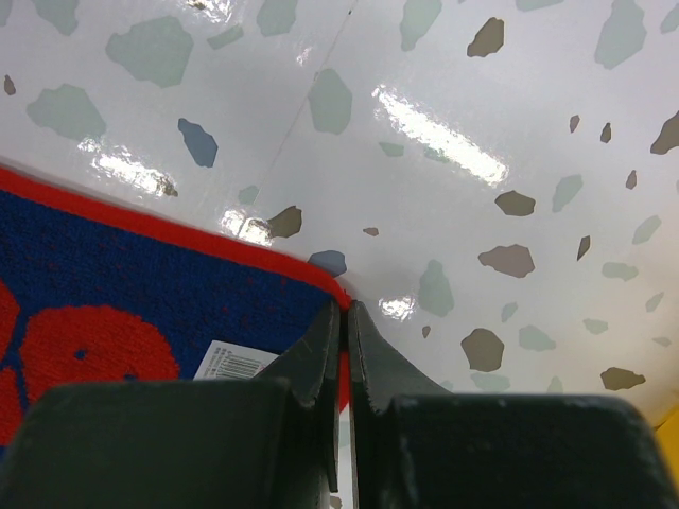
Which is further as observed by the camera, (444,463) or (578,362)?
(578,362)

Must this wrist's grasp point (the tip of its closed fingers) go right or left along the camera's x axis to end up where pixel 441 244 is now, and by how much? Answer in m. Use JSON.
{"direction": "right", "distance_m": 0.034}

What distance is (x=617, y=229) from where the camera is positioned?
14.6 centimetres

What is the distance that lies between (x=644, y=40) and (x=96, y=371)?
0.691 feet

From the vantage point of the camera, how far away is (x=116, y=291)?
0.464 feet

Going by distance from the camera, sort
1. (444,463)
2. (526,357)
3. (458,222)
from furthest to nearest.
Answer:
(526,357)
(458,222)
(444,463)

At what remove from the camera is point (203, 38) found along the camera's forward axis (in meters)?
0.118

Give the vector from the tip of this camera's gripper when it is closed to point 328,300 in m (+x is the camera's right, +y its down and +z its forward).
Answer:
(-0.005, -0.004, -0.006)

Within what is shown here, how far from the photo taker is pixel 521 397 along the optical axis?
0.033m

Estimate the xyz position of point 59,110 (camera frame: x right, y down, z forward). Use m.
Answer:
(-0.086, -0.045, 0.123)

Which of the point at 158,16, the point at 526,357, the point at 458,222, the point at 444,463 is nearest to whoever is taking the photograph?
the point at 444,463

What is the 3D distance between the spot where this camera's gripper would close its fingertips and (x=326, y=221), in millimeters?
33

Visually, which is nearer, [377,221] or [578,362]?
[377,221]

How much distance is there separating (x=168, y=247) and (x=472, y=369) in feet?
0.401

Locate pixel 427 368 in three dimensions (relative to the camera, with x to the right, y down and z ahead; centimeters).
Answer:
(3.1, 4.2, 16.4)

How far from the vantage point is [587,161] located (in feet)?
0.448

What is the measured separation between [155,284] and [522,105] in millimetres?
133

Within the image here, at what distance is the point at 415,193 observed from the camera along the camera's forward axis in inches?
5.43

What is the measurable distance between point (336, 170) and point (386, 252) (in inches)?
1.31

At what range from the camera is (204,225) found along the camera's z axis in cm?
13.8

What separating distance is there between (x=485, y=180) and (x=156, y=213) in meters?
0.109

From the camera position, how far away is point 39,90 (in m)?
0.121

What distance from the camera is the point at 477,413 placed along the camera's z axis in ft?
0.106

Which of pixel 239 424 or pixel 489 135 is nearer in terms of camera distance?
pixel 239 424

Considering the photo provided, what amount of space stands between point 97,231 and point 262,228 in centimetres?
5.3

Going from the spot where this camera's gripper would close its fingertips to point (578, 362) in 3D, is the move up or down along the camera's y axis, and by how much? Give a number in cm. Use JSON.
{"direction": "down", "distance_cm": 2.3}

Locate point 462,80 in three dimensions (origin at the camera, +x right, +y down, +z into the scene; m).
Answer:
(0.035, -0.055, 0.126)
